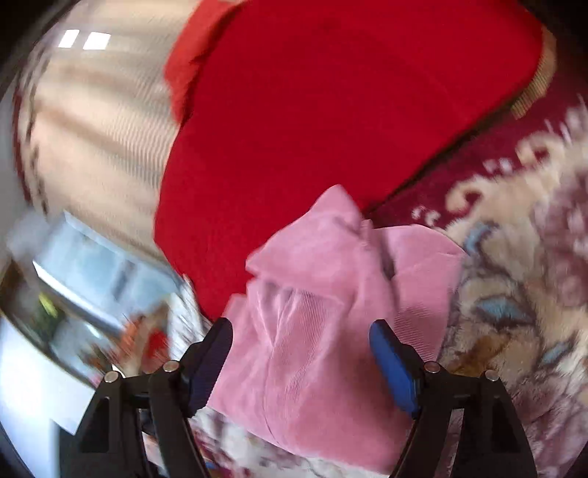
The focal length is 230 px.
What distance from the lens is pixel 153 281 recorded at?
1.274 metres

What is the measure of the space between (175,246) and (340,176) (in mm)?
757

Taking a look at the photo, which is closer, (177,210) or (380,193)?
(380,193)

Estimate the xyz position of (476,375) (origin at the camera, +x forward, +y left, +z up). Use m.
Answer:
(0.101, -0.121, -0.079)

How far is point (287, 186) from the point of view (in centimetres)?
40.9

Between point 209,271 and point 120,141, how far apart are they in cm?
77.8

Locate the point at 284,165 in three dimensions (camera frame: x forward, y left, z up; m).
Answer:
(0.392, 0.026, 0.173)

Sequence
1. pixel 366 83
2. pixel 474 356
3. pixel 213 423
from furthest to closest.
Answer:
pixel 213 423 → pixel 366 83 → pixel 474 356

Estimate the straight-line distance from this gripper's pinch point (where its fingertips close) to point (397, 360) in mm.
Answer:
65

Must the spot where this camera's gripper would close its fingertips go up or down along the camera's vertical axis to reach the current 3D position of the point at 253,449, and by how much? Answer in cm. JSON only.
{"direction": "down", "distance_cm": 25.5}

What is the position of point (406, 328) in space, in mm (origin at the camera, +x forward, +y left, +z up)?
(146, -79, -51)

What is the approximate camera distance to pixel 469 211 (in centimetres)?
16.7

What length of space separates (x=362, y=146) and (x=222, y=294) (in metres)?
0.629

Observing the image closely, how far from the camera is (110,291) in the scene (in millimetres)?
1058

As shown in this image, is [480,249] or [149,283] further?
[149,283]

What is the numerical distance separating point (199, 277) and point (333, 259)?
2.364ft

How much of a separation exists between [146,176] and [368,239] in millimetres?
1096

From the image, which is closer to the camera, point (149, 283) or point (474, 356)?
point (474, 356)

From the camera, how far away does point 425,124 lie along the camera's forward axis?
22.1cm

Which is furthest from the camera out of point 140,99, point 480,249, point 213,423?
point 140,99

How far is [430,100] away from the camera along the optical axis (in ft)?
0.655

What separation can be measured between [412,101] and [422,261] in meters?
0.222

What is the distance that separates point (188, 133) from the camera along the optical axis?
1.647ft

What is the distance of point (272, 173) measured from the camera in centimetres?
41.7

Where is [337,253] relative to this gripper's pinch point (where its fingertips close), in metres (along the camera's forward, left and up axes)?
(0.078, -0.035, 0.042)

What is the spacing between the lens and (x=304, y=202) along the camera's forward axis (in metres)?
0.401

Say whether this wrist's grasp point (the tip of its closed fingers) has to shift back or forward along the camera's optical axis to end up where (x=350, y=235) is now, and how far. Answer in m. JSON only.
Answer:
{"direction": "forward", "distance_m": 0.077}
